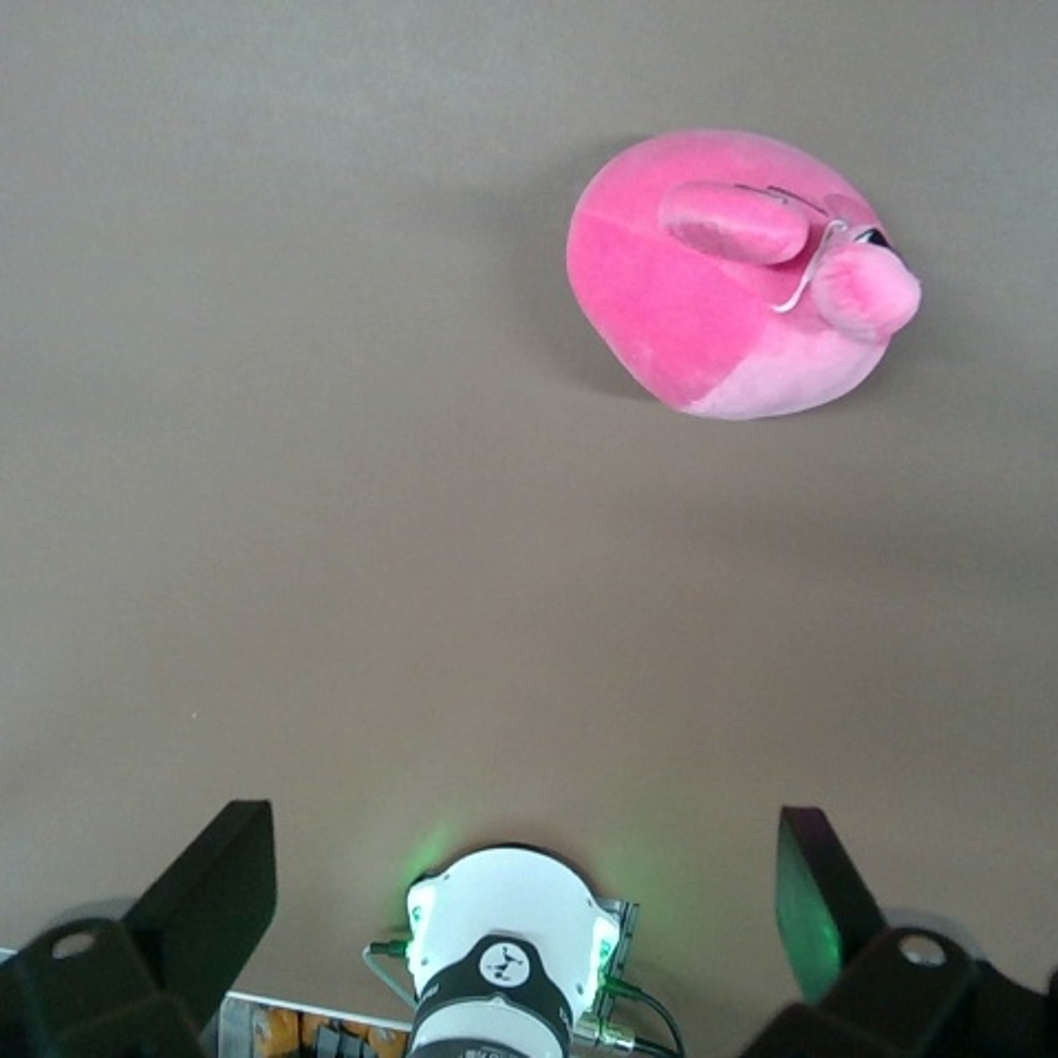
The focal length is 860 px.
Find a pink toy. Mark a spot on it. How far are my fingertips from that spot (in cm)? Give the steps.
Where the fingertips would meet: pixel (526, 861), depth ≈ 16.4 cm
Pink toy: pixel (737, 274), depth ≈ 38.4 cm
Ahead = object depth - fingertip depth = 38.4 - 16.4 = 22.0 cm
Right of the fingertips ≈ 8.1 cm
Down from the fingertips ≈ -18.1 cm
Distance = sqrt(ahead^2 + right^2 + down^2) = sqrt(22.0^2 + 8.1^2 + (-18.1)^2) = 29.6 cm
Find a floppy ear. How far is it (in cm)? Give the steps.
Pixel: (732, 221)
Edges: (659, 207), (808, 237)
Size in the image = sqrt((808 - 659)^2 + (237 - 207)^2) = 152 px
True size ≈ 6.3 cm
Depth = focal length * true size / size in the image = 860 * 6.3 / 152 = 35.6 cm
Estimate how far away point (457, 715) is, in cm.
66.8
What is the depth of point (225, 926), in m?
0.131
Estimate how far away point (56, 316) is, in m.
0.582
